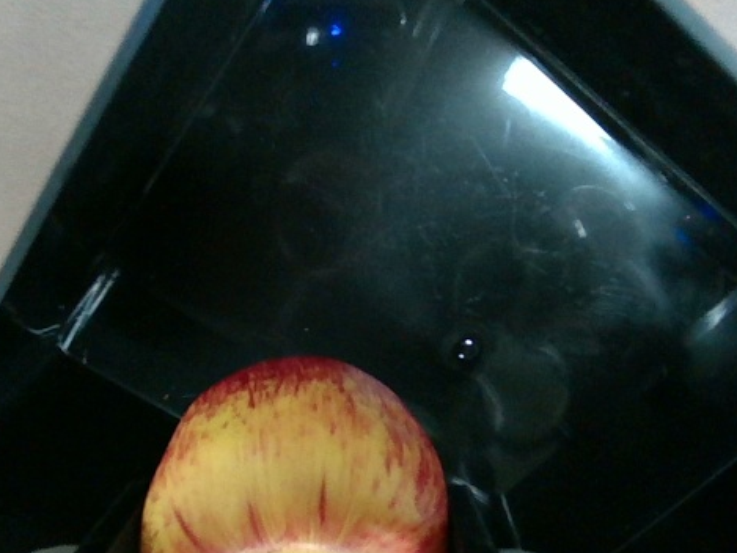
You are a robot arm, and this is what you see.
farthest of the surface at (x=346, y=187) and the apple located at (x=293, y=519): The surface at (x=346, y=187).
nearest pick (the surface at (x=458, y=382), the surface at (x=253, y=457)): The surface at (x=253, y=457).
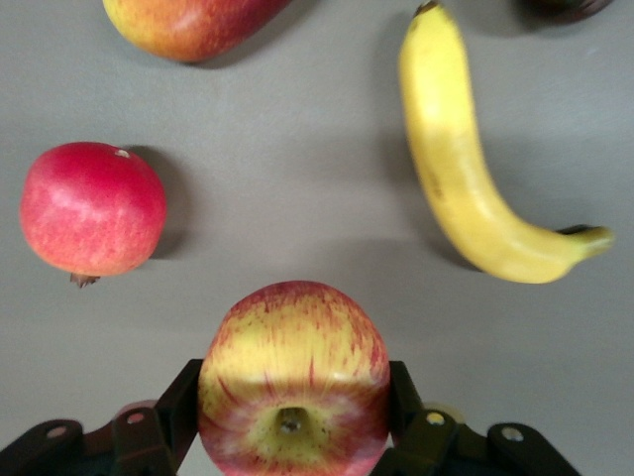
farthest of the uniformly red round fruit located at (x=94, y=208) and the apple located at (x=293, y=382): The uniformly red round fruit.
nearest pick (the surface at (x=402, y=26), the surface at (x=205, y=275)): The surface at (x=402, y=26).
